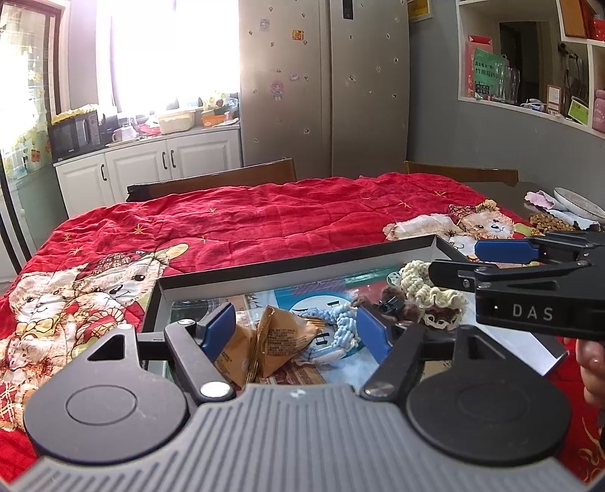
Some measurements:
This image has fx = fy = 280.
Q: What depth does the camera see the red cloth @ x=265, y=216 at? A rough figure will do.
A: 447 mm
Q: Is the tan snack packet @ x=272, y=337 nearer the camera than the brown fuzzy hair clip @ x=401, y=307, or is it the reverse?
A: the tan snack packet
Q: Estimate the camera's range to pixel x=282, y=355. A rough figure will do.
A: 188 mm
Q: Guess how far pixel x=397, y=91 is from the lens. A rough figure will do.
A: 1308 mm
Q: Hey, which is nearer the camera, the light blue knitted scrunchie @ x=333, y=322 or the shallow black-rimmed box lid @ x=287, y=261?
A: the light blue knitted scrunchie
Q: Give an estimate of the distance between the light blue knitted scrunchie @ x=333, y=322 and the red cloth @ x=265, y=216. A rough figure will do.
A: 261 mm
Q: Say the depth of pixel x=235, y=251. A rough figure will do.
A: 365 mm
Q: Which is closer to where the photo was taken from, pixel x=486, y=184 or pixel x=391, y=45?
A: pixel x=486, y=184
